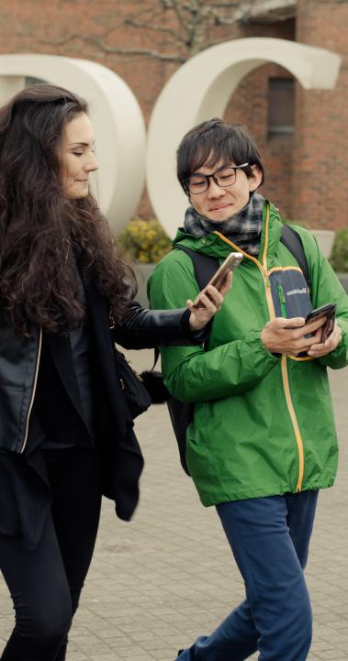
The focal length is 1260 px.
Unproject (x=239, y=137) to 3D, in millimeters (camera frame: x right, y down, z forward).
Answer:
(190, -563, 3674)

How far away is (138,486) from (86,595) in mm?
2110

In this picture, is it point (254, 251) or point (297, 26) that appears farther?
point (297, 26)

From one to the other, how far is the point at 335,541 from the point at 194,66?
10714 millimetres

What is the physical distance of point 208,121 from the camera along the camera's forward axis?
3.73m

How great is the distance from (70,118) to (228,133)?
54cm

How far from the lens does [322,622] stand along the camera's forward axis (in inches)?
198

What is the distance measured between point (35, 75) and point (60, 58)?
0.45 meters

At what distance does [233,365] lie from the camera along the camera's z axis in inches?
134

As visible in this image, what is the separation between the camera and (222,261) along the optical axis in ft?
11.9

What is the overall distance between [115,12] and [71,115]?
72.8ft

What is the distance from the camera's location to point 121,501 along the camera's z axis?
3.47 m

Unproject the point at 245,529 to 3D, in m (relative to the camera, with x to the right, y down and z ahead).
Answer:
(0.20, 0.55, 3.47)

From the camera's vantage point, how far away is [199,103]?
52.3 feet

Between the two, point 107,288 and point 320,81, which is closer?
point 107,288

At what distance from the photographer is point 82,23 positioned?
81.3 feet

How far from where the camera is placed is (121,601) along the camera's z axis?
5.34m

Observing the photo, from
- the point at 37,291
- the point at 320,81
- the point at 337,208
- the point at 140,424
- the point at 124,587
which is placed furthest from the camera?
the point at 337,208

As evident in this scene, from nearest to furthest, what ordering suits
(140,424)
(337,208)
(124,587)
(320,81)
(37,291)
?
(37,291), (124,587), (140,424), (320,81), (337,208)

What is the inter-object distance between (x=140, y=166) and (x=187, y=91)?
113 cm

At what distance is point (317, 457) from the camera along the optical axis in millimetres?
3518

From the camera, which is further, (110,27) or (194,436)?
(110,27)

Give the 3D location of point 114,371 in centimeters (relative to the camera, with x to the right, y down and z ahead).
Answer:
(-16, 11, 336)
